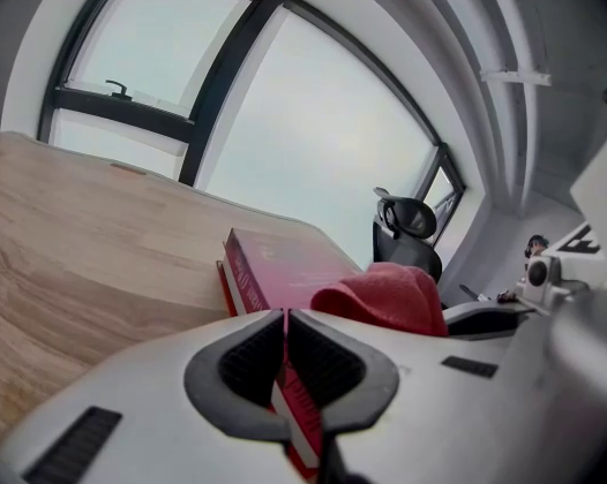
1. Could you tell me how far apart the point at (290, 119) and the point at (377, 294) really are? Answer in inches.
38.3
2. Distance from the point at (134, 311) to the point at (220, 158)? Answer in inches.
33.9
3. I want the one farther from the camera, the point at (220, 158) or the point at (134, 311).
point at (220, 158)
